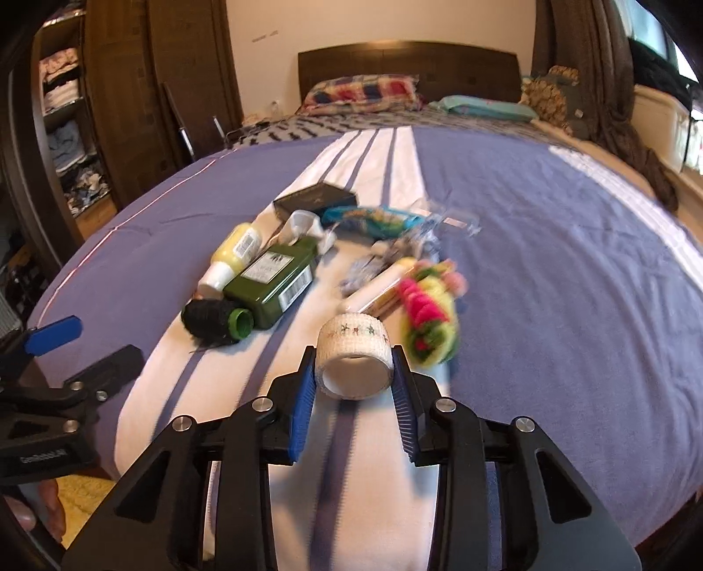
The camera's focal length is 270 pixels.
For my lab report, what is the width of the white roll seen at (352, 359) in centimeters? 3.1
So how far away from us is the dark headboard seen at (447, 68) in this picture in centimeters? 119.5
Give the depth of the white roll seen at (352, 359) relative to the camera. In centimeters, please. 11.0
